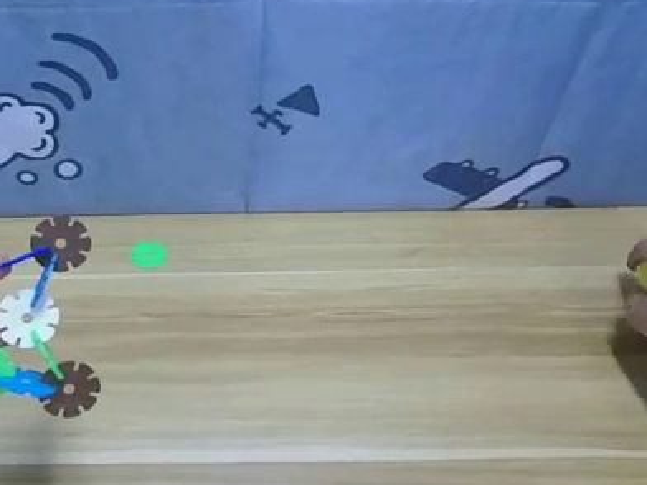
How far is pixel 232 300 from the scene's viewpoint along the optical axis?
2.134 feet

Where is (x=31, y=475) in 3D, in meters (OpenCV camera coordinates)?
(-0.198, 0.175, 0.541)

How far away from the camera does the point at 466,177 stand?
72.2 centimetres

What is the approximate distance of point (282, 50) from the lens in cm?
59.3

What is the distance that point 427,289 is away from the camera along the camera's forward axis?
681 mm

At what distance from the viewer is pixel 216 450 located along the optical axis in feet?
1.863

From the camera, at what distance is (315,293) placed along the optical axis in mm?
667

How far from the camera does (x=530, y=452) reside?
1.972ft

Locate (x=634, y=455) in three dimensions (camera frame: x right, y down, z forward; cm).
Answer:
(19.7, 15.0, 61.2)

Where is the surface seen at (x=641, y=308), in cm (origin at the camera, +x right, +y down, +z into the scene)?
(21.4, 4.5, 62.5)

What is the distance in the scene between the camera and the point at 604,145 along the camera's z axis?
71.6cm

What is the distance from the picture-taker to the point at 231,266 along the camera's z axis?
2.205ft

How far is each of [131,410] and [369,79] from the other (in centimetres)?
32.9
